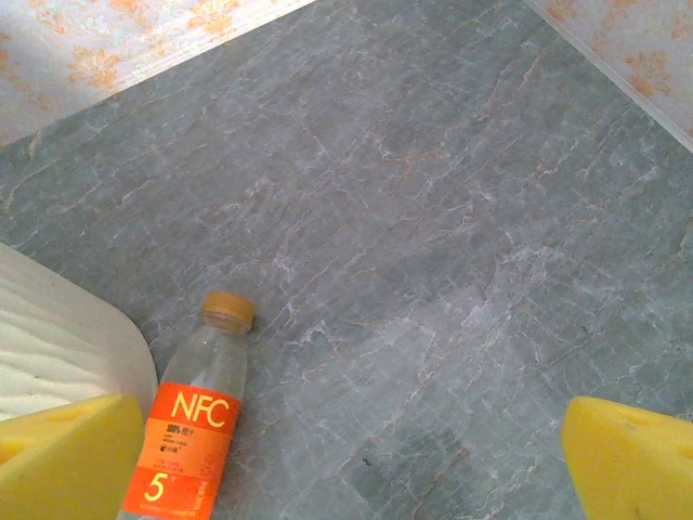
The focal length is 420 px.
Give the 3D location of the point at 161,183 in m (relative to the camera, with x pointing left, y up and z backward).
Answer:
(0.191, 0.074, -0.426)

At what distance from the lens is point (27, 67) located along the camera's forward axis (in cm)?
43.2

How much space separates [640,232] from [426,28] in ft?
0.99

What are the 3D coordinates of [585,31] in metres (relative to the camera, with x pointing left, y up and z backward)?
(-0.265, 0.254, -0.474)

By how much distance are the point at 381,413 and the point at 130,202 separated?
31.8cm

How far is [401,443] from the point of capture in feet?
0.98

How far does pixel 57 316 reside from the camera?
0.824ft

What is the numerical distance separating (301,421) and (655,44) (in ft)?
1.56

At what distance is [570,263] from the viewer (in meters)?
0.33

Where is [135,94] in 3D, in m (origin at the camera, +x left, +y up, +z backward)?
(0.248, 0.187, -0.485)

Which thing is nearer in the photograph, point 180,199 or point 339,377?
point 339,377

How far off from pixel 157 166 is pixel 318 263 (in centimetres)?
21.2

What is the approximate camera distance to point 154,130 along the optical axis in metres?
0.46

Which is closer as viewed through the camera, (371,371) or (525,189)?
(371,371)

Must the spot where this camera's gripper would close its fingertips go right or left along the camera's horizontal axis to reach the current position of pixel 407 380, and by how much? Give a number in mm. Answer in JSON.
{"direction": "right", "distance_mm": 42}

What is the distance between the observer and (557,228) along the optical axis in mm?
347

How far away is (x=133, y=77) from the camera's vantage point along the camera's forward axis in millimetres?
487

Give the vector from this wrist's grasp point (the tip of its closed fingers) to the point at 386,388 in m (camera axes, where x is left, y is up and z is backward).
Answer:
(-0.026, -0.063, -0.222)

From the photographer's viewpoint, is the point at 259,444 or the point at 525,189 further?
the point at 525,189

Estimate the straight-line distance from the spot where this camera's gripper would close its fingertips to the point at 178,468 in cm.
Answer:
21.7

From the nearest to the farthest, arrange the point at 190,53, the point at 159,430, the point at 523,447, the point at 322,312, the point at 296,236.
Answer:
the point at 159,430 → the point at 523,447 → the point at 322,312 → the point at 296,236 → the point at 190,53

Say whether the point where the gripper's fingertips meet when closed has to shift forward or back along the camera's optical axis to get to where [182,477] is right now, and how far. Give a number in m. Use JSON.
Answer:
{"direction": "forward", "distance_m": 0.163}

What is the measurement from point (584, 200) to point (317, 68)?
0.30 metres

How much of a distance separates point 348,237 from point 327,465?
0.18m

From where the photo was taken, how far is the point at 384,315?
33.8 centimetres

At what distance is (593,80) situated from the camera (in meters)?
0.40

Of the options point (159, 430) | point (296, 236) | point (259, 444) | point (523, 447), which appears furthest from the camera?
point (296, 236)
